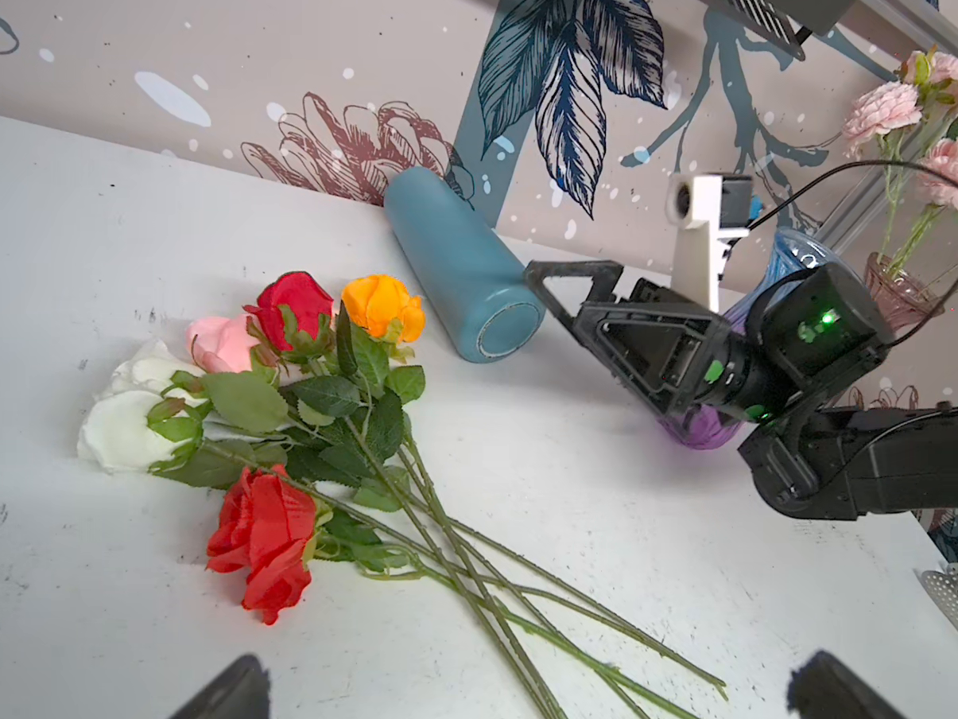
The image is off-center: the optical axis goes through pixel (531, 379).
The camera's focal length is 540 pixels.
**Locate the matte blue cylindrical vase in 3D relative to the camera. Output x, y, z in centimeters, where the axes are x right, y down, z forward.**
(-5.8, -8.8, 49.6)

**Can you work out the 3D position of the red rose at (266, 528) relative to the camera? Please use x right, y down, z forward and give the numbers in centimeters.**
(-14.8, 8.2, 30.0)

